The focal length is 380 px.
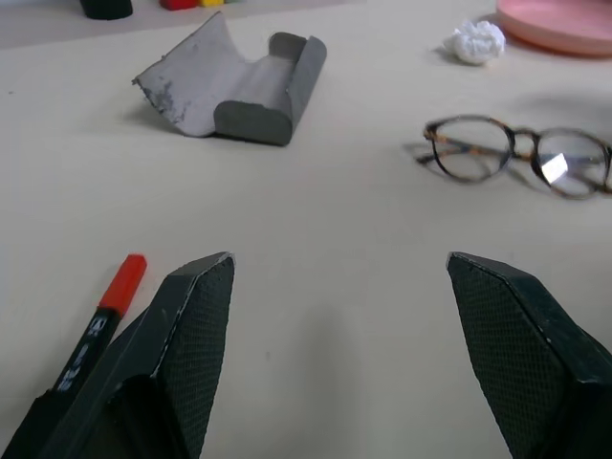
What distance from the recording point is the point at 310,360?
0.488 feet

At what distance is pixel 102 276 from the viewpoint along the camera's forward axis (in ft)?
0.58

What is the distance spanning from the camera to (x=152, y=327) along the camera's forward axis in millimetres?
64

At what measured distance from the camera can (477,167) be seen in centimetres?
25.5

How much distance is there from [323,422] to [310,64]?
289 mm

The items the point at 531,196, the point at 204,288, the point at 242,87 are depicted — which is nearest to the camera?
the point at 204,288

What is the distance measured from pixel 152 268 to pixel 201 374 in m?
0.12

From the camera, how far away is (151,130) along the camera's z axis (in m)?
0.27

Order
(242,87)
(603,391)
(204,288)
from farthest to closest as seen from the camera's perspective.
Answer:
(242,87) → (204,288) → (603,391)

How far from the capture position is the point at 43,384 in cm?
13.9

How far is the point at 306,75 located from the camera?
0.31 metres

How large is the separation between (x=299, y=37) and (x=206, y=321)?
350 millimetres

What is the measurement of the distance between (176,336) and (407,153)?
0.767 ft

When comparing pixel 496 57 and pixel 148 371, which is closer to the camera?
pixel 148 371

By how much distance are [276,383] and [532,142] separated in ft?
0.85

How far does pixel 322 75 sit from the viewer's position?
36.3cm

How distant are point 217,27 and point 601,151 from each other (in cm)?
33.4

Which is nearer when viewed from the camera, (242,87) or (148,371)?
(148,371)

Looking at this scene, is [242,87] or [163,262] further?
[242,87]

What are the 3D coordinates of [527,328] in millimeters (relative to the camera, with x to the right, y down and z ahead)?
(40, 17, 67)

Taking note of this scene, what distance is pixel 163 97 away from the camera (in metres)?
0.26

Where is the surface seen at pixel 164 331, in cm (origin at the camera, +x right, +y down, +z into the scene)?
(-2.3, 1.6, 6.2)

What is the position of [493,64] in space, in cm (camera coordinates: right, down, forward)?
(20.3, -18.2, 39.9)
